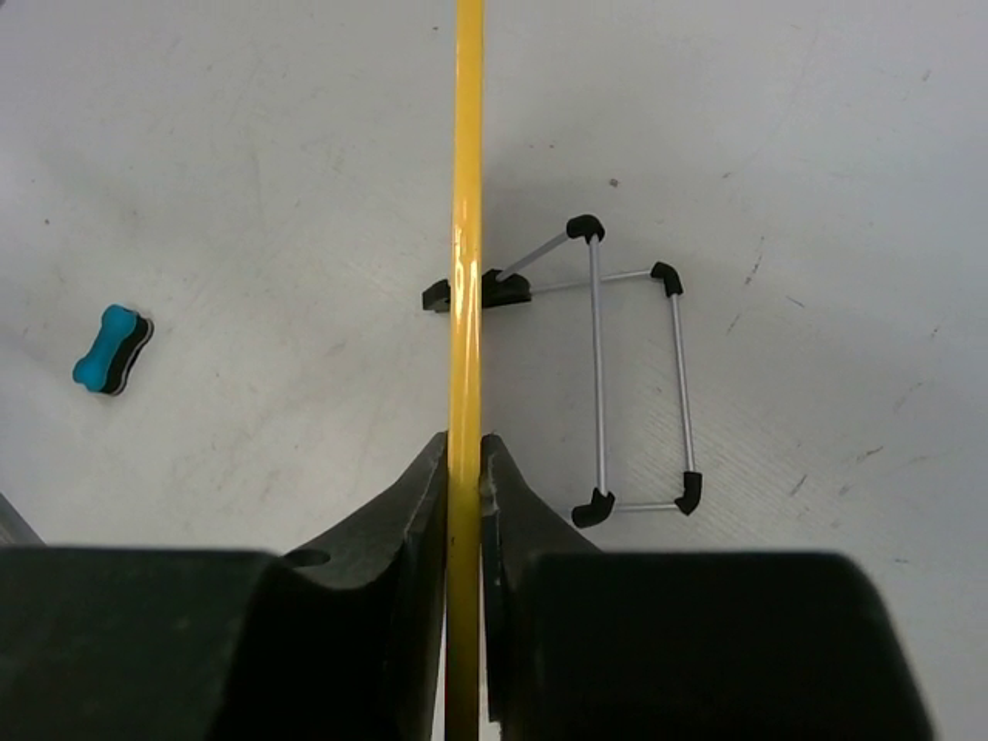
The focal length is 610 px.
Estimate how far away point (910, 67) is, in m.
0.382
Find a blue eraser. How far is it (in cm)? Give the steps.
Pixel: (104, 366)
Endpoints: (91, 391), (135, 312)
Apparent size = √((135 − 91)² + (391 − 312)²) = 90 px
Actual size ≈ 7.3 cm
Depth = focal length × actual size ÷ apparent size = 610 × 7.3 ÷ 90 = 49.5 cm
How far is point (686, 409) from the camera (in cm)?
37.7
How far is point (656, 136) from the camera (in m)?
0.419
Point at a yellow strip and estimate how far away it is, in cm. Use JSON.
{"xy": [465, 309], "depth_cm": 12.4}
